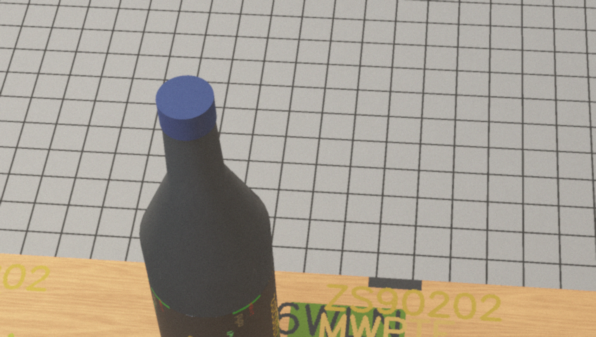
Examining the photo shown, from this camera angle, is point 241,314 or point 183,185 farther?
point 241,314

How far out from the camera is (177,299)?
769mm

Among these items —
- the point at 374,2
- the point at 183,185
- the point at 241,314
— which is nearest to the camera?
the point at 183,185

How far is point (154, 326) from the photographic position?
951mm

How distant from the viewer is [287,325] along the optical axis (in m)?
0.948

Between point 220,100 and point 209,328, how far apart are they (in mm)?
1276

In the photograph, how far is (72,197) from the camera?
1940 millimetres

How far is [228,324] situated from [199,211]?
0.092 meters

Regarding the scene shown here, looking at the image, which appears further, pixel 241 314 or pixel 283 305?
pixel 283 305

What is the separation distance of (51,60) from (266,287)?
1393mm

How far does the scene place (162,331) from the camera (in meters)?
0.825

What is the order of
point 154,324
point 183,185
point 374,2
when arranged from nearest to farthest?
1. point 183,185
2. point 154,324
3. point 374,2

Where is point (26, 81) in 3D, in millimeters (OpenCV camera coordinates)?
(-423, -135, 2084)

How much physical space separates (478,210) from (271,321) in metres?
1.111

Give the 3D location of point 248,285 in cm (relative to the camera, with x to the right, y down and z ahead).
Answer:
(-2.8, 6.7, 76.8)

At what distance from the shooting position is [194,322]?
2.573 ft

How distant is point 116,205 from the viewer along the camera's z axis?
1.929 m

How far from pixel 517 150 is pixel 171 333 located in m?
1.229

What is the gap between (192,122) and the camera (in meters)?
0.677

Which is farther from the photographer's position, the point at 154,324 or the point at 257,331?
the point at 154,324

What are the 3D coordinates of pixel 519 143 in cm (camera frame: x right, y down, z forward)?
(32.6, -3.7, 197.4)

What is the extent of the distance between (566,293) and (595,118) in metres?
1.085

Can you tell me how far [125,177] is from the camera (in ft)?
6.428
